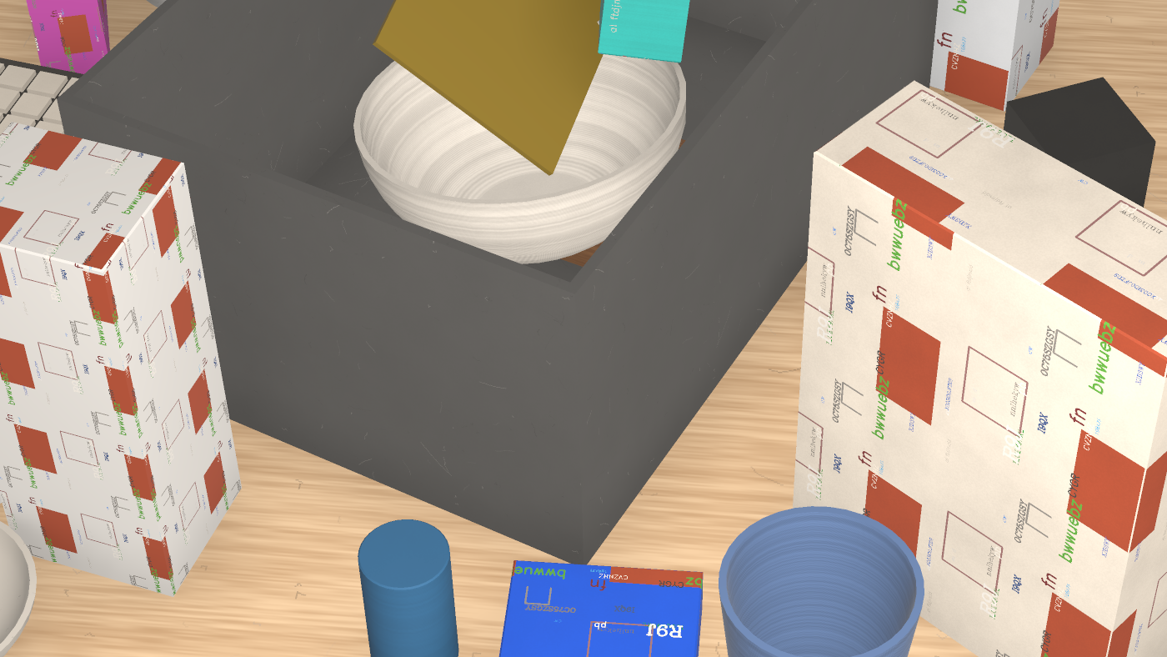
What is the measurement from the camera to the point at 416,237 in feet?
3.296

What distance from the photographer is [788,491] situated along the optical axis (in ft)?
3.694

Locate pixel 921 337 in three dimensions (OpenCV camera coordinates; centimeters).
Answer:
(13.3, 0.3, 96.6)

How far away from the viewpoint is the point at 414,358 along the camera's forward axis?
1.059 m

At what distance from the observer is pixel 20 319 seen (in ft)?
3.245

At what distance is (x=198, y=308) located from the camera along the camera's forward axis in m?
1.042

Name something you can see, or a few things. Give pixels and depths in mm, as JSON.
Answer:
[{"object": "tile", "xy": [503, 63], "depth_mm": 1148}]

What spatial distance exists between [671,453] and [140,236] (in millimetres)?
292

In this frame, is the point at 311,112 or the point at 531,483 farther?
the point at 311,112

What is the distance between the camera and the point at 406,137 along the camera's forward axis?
1.187 m

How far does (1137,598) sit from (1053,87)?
0.426 metres

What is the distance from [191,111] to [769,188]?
0.903 feet

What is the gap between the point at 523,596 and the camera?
1052 mm

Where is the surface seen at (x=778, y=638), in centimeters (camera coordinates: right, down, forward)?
(8.0, 12.7, 100.8)

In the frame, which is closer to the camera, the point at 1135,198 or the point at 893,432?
the point at 893,432

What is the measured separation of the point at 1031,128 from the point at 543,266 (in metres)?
0.253

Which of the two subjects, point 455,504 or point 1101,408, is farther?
point 455,504

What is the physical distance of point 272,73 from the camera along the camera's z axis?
3.988 ft
